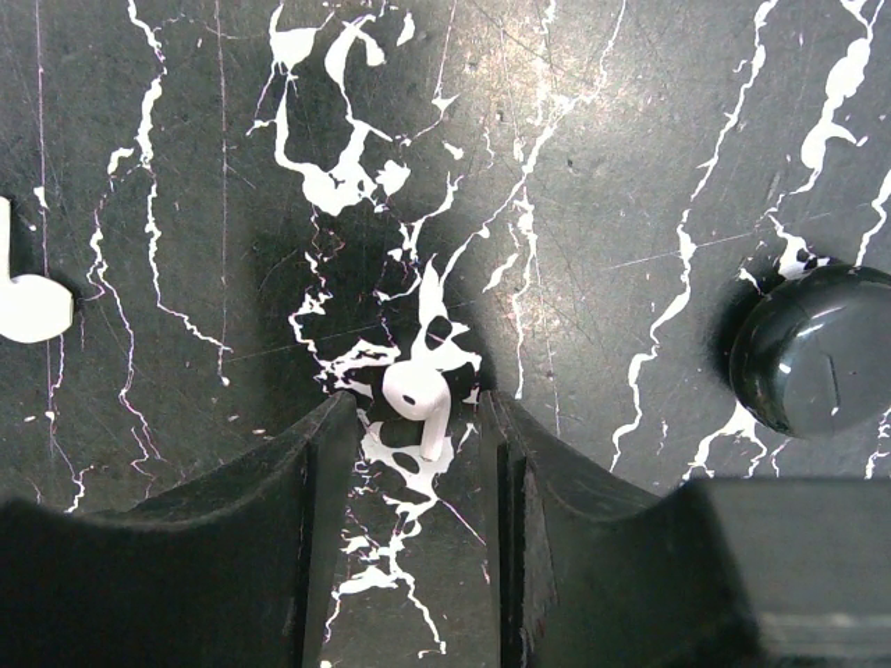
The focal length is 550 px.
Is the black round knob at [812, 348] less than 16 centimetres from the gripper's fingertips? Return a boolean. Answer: True
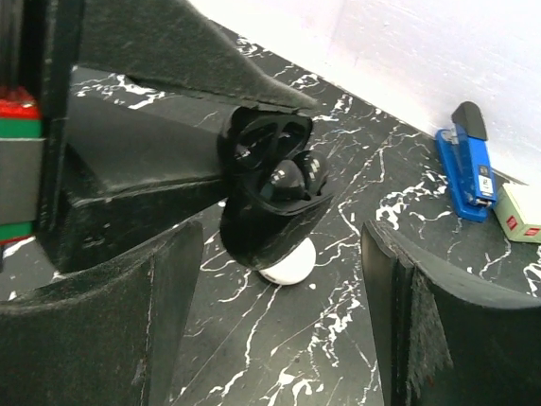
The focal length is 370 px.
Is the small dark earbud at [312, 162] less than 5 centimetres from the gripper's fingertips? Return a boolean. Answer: True
